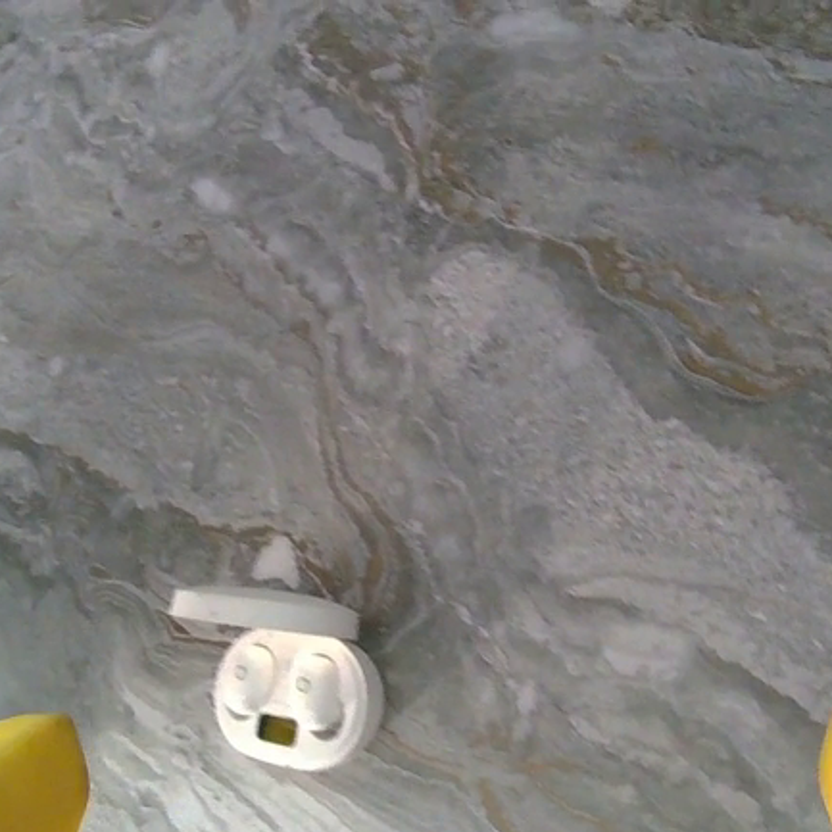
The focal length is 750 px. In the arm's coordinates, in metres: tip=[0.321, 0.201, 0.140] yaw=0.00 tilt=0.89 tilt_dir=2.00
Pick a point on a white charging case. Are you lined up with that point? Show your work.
White charging case: at (296, 690)
Where the gripper would land if lowered vertically: (671, 735)
Offset right in the picture ≈ -0.107 m
Offset up in the picture ≈ 0.015 m
Picture right, in the arm's axes = (cos(yaw), sin(yaw)) = (cos(0.00), sin(0.00)) = (1.000, 0.000)
Picture up, in the arm's axes = (-sin(yaw), cos(yaw)) = (0.000, 1.000)
Move = offset right × picture right + offset up × picture up = -0.107 × (1.000, 0.000) + 0.015 × (0.000, 1.000) = (-0.107, 0.015) m
New position = tip + move = (0.321, 0.201) + (-0.107, 0.015) = (0.214, 0.216) m
Length of the move = √((-0.107)² + 0.015²) = 0.108 m
Lined up (within 0.02 m)? 0.108 ≥ 0.02, so no
